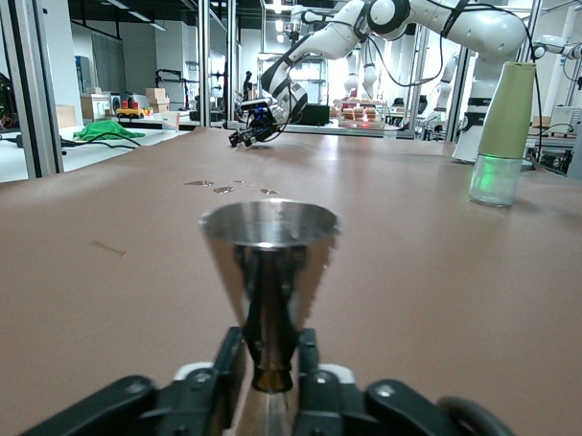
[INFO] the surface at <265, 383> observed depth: 13.4 centimetres
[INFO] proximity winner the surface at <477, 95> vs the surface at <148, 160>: the surface at <148, 160>
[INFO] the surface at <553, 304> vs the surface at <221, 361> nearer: the surface at <221, 361>
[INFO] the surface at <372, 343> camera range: 25.8 centimetres
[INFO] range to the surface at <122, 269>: 34.5 centimetres
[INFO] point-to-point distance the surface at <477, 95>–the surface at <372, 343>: 103.9 centimetres
